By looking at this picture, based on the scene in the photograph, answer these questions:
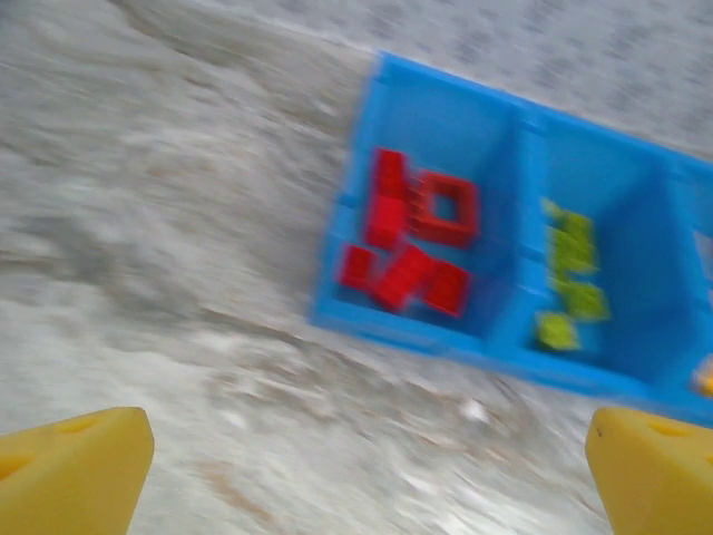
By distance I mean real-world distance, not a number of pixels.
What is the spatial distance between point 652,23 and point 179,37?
54.9 cm

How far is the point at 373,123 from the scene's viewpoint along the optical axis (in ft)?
1.196

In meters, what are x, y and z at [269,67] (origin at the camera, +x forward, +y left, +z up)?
(0.508, 0.109, 0.234)

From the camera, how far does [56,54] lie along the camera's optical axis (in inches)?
17.59

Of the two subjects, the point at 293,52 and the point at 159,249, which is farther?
the point at 293,52

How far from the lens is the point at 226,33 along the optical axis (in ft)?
1.695

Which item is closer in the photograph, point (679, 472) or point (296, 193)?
point (679, 472)

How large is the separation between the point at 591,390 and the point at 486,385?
0.293 ft

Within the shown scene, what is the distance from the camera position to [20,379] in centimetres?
31.3

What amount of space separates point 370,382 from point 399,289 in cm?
8.6

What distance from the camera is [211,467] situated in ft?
1.038

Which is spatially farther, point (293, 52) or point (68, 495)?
point (293, 52)

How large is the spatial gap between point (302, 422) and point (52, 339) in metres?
0.201

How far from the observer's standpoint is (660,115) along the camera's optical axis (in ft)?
1.996

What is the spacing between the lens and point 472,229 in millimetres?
430

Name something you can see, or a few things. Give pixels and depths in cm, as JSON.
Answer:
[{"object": "red legos", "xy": [406, 272], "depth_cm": 40.0}]

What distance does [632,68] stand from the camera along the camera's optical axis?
55.4 cm

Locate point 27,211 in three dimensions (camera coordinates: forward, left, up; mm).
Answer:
(368, 285, 49)
